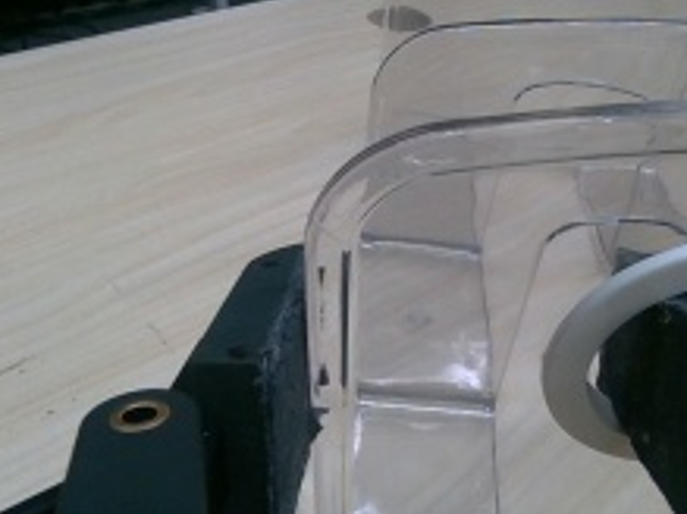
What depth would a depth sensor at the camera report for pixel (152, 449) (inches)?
2.6

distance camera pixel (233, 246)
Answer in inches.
11.4

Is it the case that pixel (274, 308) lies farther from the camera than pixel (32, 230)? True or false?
false

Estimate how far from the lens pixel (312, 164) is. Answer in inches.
13.4

